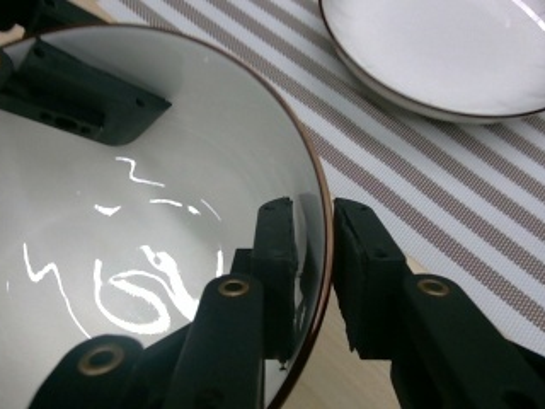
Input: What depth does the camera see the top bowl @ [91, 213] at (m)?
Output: The depth is 0.145 m.
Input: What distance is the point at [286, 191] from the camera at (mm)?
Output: 103 mm from the camera.
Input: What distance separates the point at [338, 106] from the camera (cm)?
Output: Estimated at 24.4 cm.
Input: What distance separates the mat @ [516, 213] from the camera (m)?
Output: Its depth is about 0.214 m.
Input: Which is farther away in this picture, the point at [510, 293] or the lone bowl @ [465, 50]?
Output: It would be the lone bowl @ [465, 50].
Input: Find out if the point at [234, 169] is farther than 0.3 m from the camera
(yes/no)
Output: no
